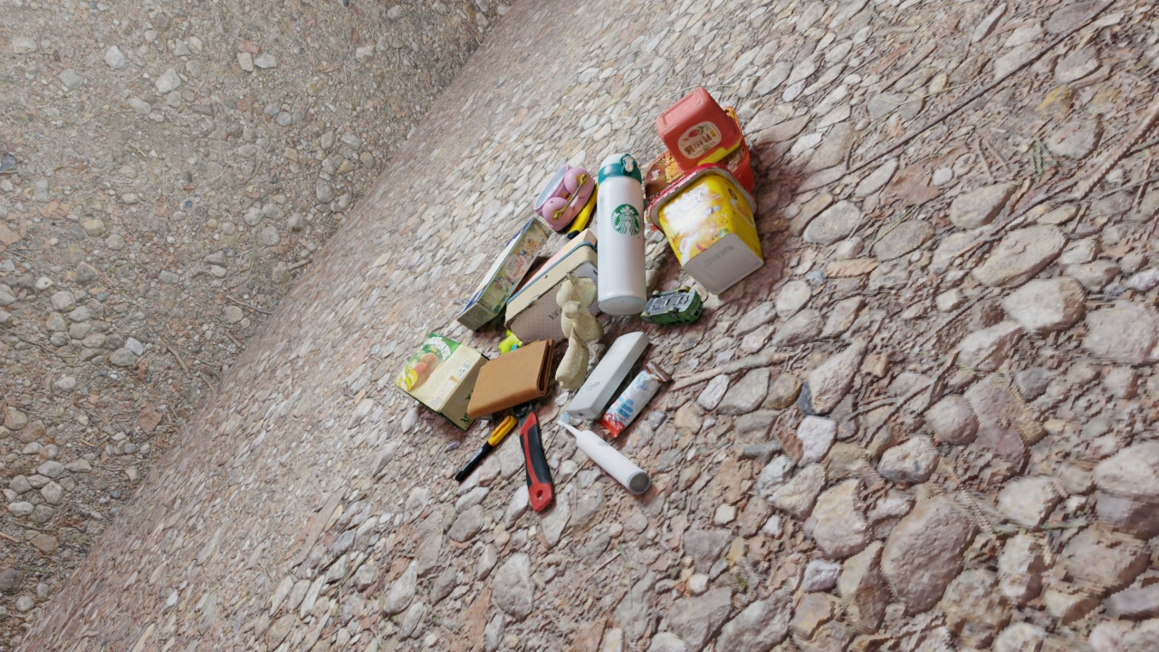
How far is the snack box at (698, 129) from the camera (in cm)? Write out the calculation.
Opposite edges: (668, 151), (725, 110)
Real size parallel to the image plane: about 9.0 cm
Apparent size = sqrt((725 - 668)^2 + (151 - 110)^2) = 70 px
Focal length: about 830 px
Depth = focal length * real size / apparent size = 830 * 9.0 / 70 = 106.7 cm
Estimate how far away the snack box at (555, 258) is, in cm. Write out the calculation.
Opposite edges: (525, 282), (595, 241)
Real size parallel to the image plane: about 13.3 cm
Apparent size = sqrt((595 - 525)^2 + (282 - 241)^2) = 81 px
Depth = focal length * real size / apparent size = 830 * 13.3 / 81 = 136.3 cm
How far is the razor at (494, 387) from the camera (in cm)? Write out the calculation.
Opposite edges: (523, 347), (468, 416)
Real size parallel to the image plane: about 13.3 cm
Apparent size = sqrt((523 - 468)^2 + (416 - 347)^2) = 88 px
Depth = focal length * real size / apparent size = 830 * 13.3 / 88 = 125.4 cm
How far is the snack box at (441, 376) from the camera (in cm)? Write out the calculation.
Opposite edges: (398, 375), (471, 423)
Real size parallel to the image plane: about 14.4 cm
Apparent size = sqrt((471 - 398)^2 + (423 - 375)^2) = 87 px
Depth = focal length * real size / apparent size = 830 * 14.4 / 87 = 137.4 cm
